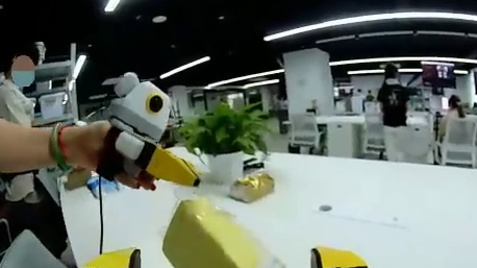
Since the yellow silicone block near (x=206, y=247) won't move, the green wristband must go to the right in the image to meet it.
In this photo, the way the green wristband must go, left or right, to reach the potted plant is right.
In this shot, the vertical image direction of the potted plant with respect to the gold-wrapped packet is up.
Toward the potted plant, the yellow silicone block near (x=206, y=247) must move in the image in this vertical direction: up.
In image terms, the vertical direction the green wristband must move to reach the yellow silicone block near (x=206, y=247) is down.
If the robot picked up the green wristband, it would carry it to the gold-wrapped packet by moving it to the right in the frame.
